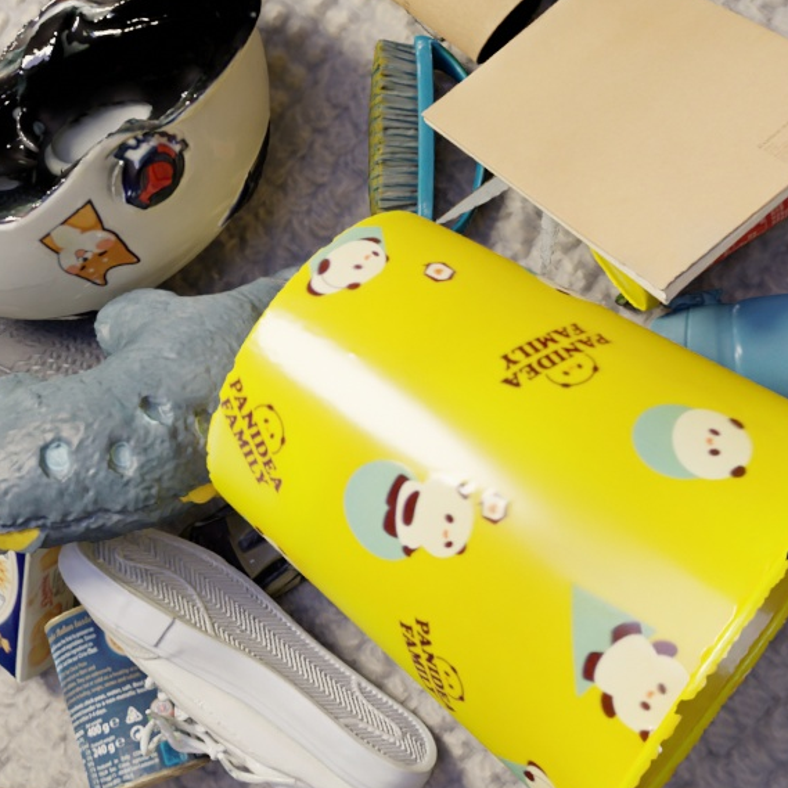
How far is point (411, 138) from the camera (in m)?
0.742
